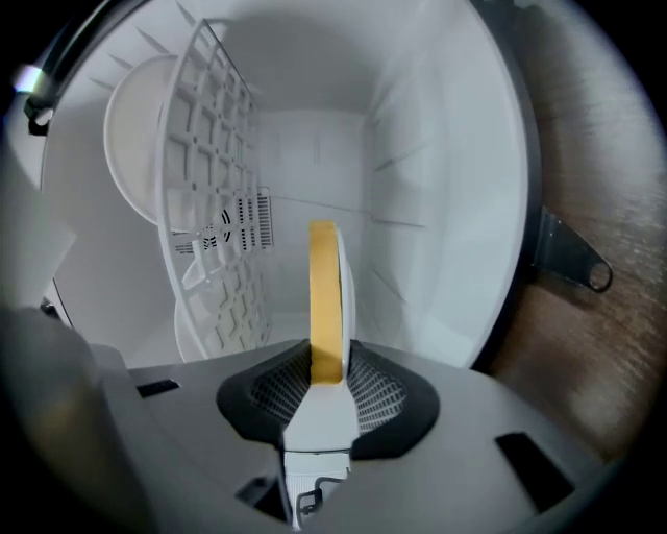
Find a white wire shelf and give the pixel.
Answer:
(215,197)

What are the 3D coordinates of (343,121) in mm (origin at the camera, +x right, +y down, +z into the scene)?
(16, -212, 183)

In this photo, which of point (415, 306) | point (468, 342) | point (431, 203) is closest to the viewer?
point (468, 342)

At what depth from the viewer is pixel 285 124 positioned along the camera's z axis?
0.587ft

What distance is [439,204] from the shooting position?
8.8 cm

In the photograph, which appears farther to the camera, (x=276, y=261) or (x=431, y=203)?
(x=276, y=261)

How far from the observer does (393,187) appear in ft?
0.477

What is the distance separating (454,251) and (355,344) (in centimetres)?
8.3

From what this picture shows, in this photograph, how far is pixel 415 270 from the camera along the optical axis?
120 mm

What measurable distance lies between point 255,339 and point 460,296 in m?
0.231

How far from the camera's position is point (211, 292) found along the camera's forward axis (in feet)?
0.358

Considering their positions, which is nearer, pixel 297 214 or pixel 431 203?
pixel 431 203

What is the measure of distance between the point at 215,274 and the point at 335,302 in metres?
0.104

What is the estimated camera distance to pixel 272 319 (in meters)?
0.268

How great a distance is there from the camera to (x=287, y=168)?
0.203 m

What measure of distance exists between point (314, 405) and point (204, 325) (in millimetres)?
141

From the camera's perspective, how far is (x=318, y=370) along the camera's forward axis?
9.2 centimetres

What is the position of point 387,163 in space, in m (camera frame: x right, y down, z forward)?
(0.059, -0.112, 0.149)
